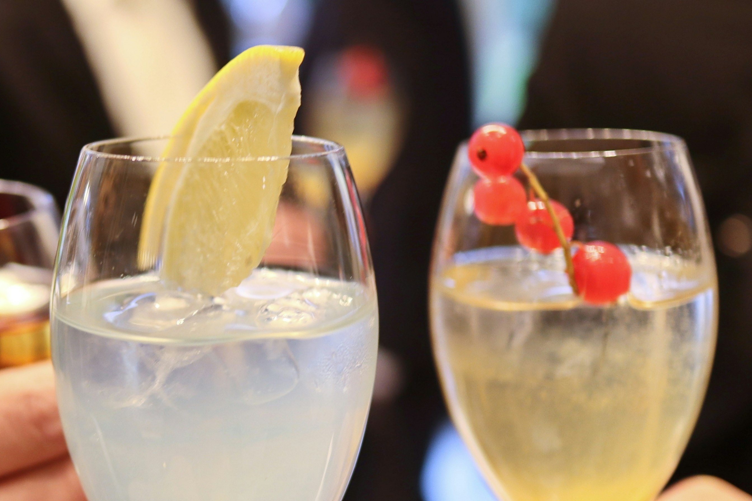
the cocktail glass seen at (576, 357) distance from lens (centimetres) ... 35
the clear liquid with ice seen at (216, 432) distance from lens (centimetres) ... 28
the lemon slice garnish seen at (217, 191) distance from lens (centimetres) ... 28
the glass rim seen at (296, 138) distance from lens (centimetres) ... 31
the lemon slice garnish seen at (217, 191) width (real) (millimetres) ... 25
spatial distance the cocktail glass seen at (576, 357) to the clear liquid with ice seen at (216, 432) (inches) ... 5
